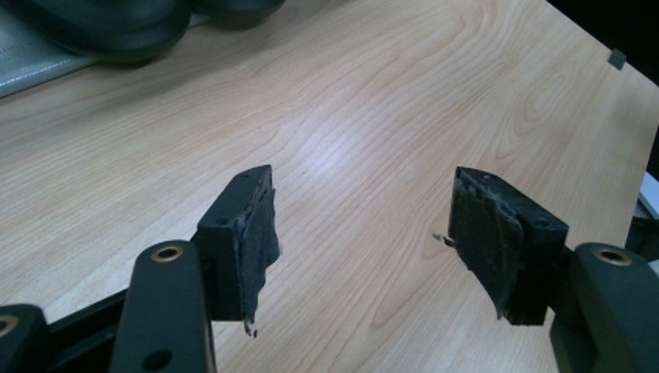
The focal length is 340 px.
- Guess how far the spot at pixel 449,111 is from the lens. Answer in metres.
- 0.299 metres
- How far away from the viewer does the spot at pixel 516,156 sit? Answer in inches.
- 11.7 inches
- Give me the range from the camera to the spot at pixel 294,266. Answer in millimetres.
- 191 millimetres
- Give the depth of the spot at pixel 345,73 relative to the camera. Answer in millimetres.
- 282 millimetres
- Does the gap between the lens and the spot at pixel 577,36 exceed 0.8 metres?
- No
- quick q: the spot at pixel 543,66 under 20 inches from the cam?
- Yes
